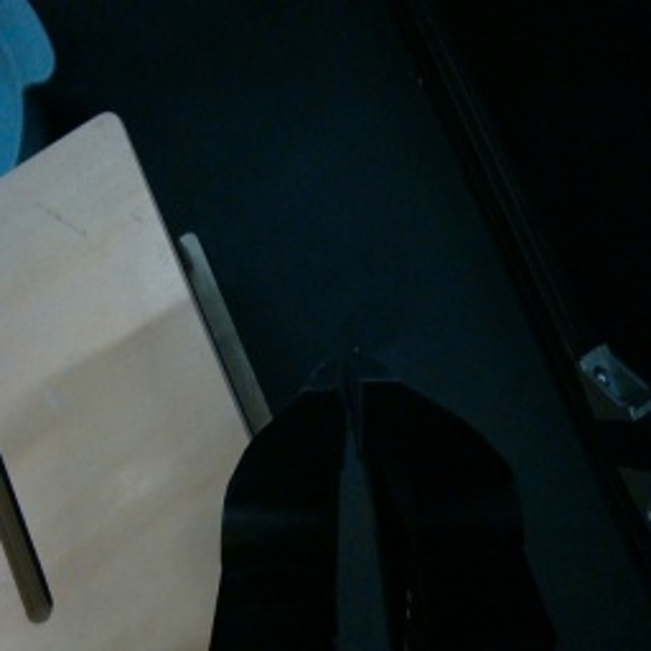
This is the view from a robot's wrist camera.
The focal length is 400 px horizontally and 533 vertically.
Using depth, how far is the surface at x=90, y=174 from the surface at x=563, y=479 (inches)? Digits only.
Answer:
11
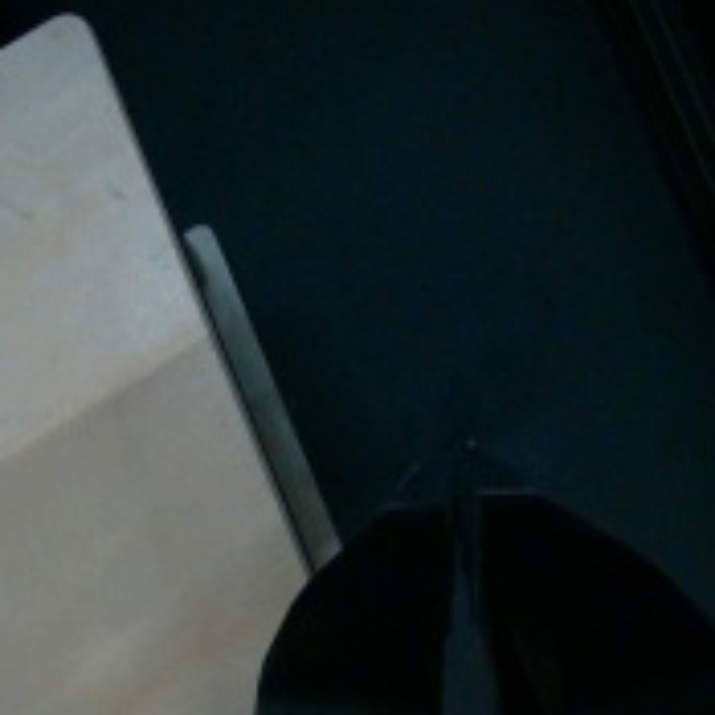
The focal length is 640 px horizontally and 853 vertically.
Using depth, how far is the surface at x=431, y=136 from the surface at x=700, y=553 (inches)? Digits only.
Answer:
7
